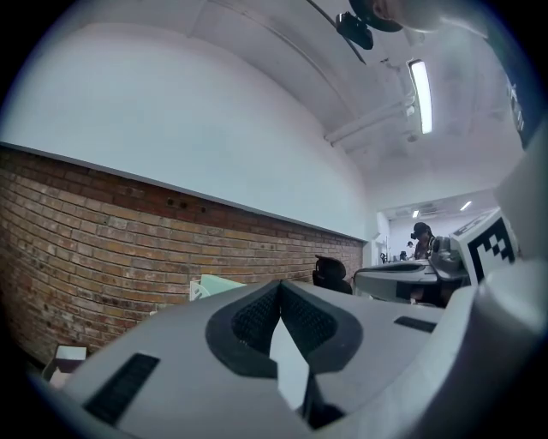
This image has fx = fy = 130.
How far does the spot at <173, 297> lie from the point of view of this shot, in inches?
20.6

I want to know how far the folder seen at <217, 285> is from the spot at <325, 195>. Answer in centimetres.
135.9

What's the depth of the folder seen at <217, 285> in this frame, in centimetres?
34.6

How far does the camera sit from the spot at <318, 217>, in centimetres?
122.9

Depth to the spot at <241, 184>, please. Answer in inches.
29.6

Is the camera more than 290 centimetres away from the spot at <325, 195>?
no

